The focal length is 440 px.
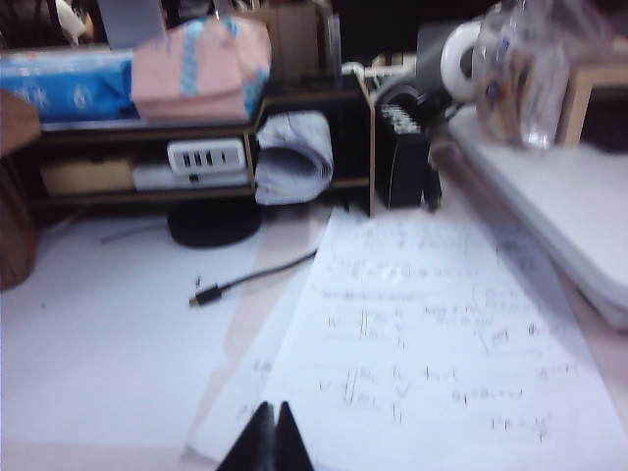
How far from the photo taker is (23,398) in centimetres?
29.9

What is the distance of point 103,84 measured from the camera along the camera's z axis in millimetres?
444

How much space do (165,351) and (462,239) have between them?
0.965 ft

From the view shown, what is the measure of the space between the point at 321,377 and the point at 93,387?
155mm

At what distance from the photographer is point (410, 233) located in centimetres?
46.5

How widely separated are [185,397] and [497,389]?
0.661ft

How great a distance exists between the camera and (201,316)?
36.5 cm

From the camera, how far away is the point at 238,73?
0.428m

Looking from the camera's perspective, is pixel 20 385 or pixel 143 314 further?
pixel 143 314

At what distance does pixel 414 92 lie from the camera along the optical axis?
66.8 cm

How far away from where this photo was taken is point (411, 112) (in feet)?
2.148

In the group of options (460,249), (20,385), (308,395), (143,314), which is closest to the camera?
(308,395)

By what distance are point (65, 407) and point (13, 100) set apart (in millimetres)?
268

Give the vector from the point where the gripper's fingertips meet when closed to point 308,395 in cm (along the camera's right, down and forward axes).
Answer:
(0.2, 6.7, 19.1)

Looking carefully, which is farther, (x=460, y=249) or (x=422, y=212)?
(x=422, y=212)

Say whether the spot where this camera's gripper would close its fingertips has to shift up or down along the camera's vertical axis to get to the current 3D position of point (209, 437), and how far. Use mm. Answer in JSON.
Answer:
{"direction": "down", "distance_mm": 84}

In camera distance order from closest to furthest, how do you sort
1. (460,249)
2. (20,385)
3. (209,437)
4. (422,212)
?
(209,437), (20,385), (460,249), (422,212)

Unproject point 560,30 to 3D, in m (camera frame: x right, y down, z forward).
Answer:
(0.236, -0.199, 0.438)

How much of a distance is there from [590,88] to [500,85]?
0.285 feet

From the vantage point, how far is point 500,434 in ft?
0.846

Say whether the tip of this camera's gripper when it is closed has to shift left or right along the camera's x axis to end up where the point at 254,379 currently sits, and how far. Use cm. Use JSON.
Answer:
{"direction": "left", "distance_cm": 3.5}

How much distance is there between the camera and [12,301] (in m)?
0.395

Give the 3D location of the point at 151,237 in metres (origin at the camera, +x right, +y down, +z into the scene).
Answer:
(-0.182, 0.004, 0.485)

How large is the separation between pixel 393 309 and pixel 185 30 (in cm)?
34.8

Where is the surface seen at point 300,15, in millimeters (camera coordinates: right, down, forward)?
(-25, -293, 601)

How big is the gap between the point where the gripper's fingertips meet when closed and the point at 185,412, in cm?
21.6
